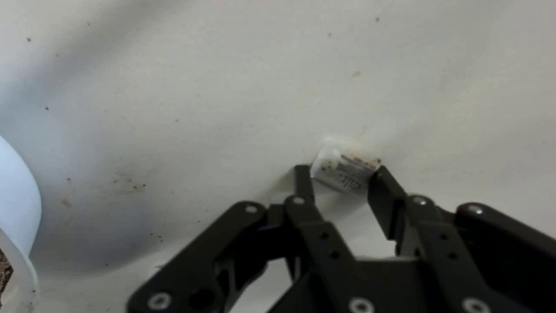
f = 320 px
How far does the camera sit from the surface at (312, 97)? Report lengths in m.
~0.144 meters
How far does the camera sit from the trash at (342, 168)? Report lengths in m.
~0.167 meters
How far does the camera sit from the surface at (430, 80)? Report lengths in m.
~0.139 meters
How far does the camera sit from the surface at (375, 74)? Report lengths in m.
~0.138 meters
How far does the camera sit from the surface at (183, 221)? Report lengths in m.
~0.192 meters
